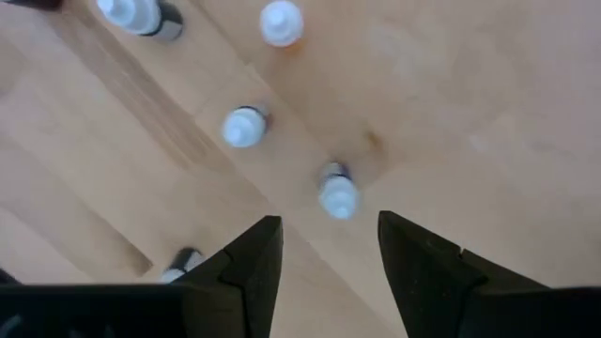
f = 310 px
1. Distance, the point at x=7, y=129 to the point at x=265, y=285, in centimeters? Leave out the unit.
21.9
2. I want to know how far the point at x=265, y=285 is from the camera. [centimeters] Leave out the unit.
7.5
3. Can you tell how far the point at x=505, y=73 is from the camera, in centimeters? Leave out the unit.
16.4
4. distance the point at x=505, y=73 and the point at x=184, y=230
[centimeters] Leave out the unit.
22.2
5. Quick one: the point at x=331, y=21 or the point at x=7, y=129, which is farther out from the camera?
point at x=7, y=129
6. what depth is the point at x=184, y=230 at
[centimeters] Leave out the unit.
21.3
